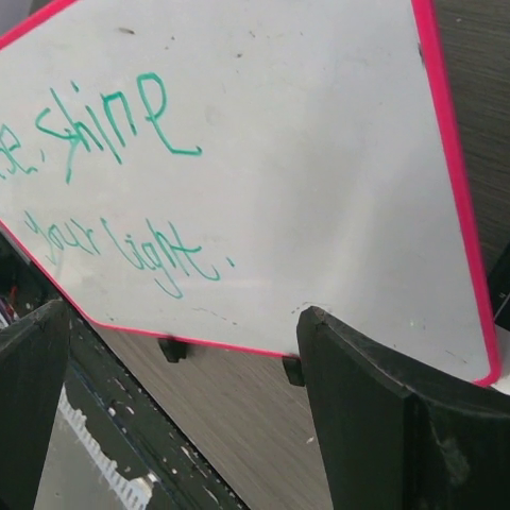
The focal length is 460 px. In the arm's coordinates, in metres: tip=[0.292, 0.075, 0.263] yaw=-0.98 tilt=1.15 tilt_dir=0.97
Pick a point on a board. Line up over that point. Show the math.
Board: pixel (205, 146)
Going straight down, the gripper lands at: (401, 320)
Offset right in the image: about -0.049 m
Offset up in the image: about 0.093 m
Image right, in the arm's axes = (cos(yaw), sin(yaw)) = (cos(-0.98), sin(-0.98)) = (0.557, -0.830)
Image up, in the arm's axes = (-sin(yaw), cos(yaw)) = (0.830, 0.557)
Move = offset right * image right + offset up * image up = -0.049 * (0.557, -0.830) + 0.093 * (0.830, 0.557) = (0.050, 0.092) m
Goal = tip + move = (0.292, 0.075) + (0.050, 0.092) = (0.342, 0.167) m
Distance to move = sqrt(0.050^2 + 0.092^2) = 0.105 m
Already lined up (within 0.02 m)? 0.105 >= 0.02, so no
